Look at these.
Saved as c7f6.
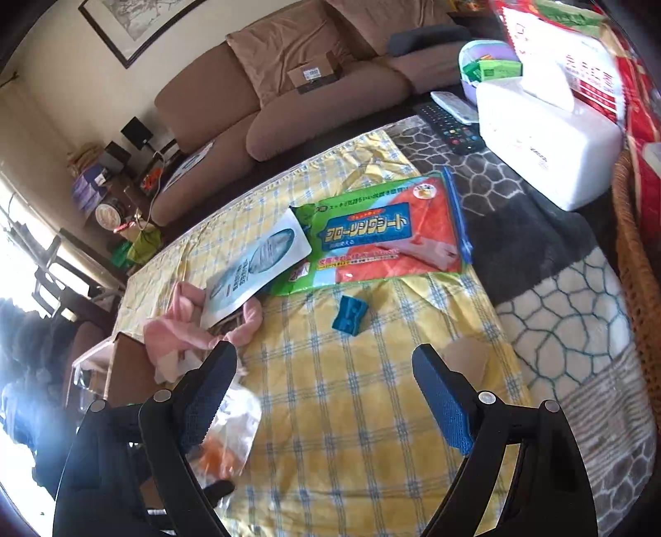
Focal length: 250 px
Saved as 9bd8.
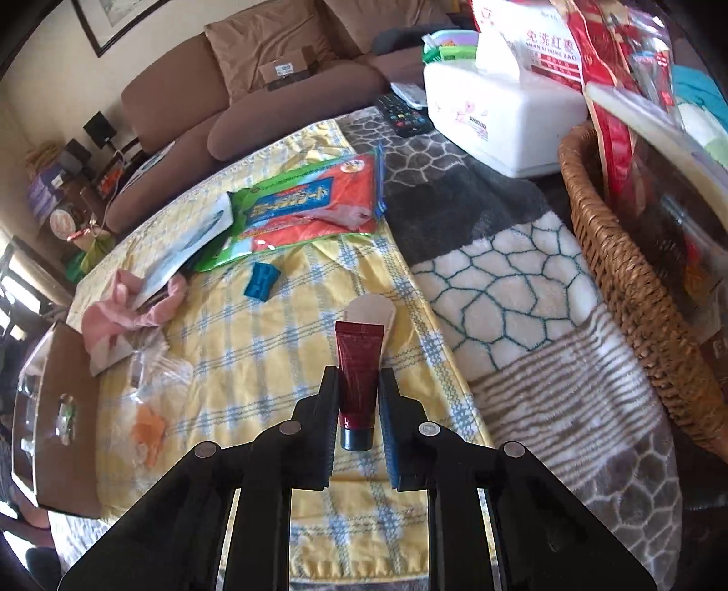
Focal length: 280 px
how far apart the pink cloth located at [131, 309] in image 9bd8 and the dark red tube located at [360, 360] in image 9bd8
around 289 millimetres
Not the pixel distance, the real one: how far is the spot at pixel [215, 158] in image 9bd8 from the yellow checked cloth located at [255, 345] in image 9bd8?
around 896 millimetres
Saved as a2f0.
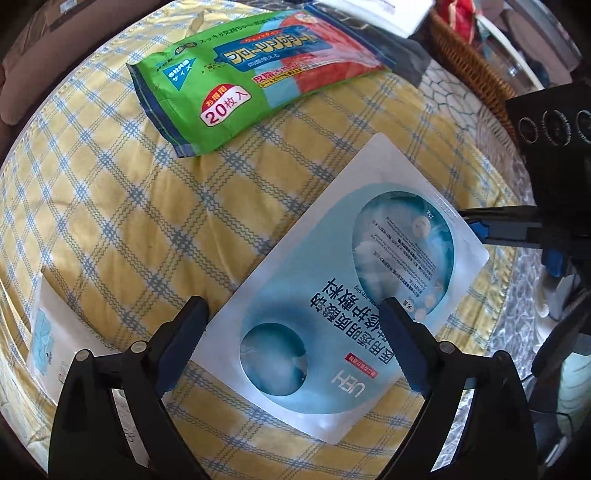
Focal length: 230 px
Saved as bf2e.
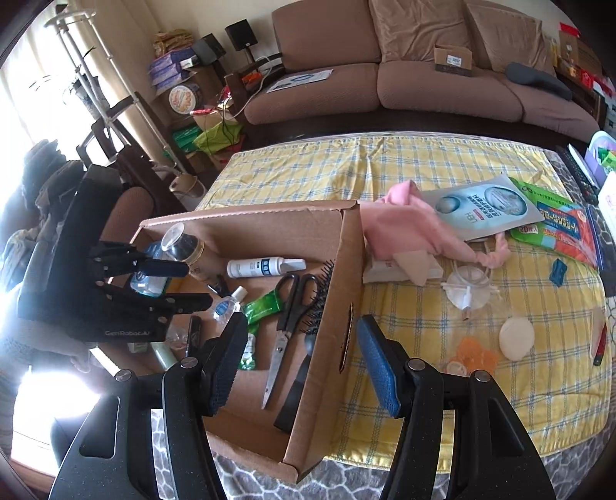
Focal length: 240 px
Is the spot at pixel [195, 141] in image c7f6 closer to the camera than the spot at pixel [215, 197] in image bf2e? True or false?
false
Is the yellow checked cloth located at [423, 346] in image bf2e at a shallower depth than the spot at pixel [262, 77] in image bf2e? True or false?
true
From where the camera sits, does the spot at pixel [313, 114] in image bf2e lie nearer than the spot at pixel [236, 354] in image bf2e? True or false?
false
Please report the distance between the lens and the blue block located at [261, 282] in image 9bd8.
around 228 millimetres
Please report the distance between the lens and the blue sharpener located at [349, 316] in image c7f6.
around 219 millimetres
